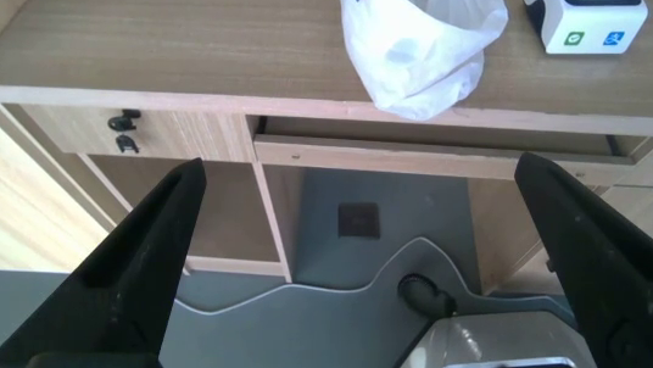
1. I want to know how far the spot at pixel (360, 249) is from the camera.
111.9 cm
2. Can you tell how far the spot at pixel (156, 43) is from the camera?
50.2 cm
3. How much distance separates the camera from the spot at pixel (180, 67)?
47.8 cm
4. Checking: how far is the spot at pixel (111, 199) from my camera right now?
74.8 cm
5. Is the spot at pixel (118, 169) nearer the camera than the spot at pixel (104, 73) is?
No
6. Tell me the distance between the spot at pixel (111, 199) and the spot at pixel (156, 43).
37.2 cm
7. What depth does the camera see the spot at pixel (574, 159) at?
53.7 cm
